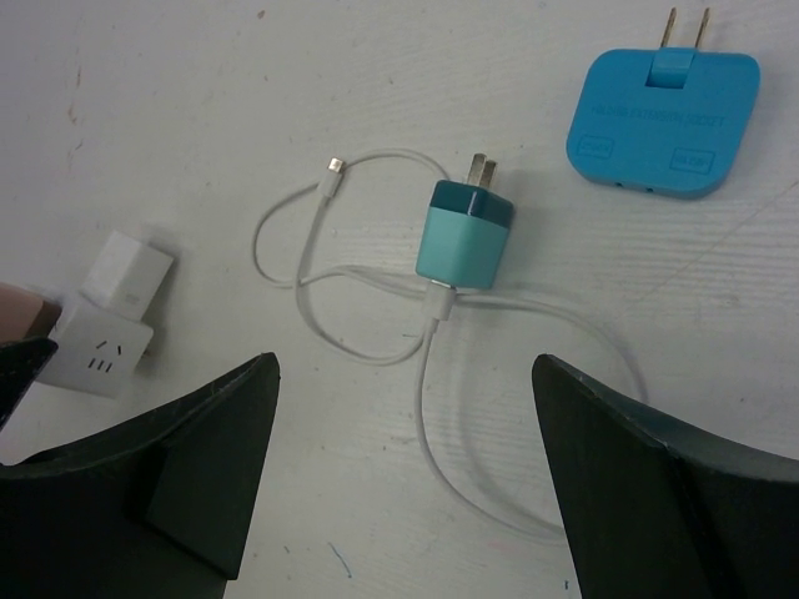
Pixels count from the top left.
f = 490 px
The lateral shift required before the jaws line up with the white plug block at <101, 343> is twenty-one centimetres left.
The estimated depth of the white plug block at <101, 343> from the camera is thirty-four centimetres.
